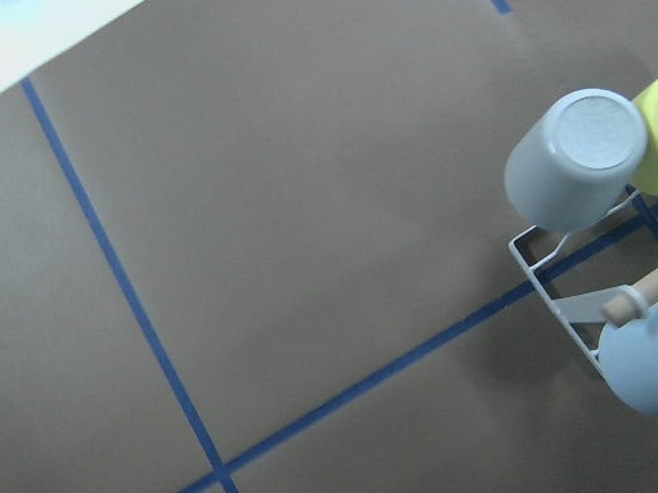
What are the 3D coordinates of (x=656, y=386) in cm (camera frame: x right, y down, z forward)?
(17.8, 7.6, 32.5)

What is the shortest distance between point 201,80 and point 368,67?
0.498 ft

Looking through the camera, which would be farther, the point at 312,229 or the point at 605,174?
the point at 312,229

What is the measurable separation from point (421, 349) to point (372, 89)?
0.740 feet

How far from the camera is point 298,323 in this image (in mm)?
503

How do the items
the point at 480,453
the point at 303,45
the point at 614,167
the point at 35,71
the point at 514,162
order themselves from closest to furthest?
the point at 614,167
the point at 514,162
the point at 480,453
the point at 303,45
the point at 35,71

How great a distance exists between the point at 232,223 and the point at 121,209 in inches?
4.10

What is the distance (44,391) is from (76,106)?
260 millimetres

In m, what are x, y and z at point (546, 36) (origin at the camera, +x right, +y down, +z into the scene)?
(0.184, -0.178, 0.502)

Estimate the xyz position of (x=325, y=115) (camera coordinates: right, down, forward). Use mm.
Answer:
(-3, -115, 521)

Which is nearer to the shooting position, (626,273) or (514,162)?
(514,162)

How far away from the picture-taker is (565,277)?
18.78 inches

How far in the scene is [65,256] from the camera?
0.542m

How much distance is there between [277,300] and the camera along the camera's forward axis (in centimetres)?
50.8

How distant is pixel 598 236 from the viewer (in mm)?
477

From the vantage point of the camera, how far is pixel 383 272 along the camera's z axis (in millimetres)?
498

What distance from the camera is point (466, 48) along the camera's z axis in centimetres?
51.1

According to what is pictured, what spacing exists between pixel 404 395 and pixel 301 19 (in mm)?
339

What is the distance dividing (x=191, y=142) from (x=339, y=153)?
134 mm

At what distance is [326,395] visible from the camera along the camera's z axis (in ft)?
1.617

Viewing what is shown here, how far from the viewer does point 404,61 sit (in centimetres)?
51.7

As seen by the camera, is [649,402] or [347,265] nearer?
[649,402]

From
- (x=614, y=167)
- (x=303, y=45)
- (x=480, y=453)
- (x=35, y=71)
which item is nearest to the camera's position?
(x=614, y=167)
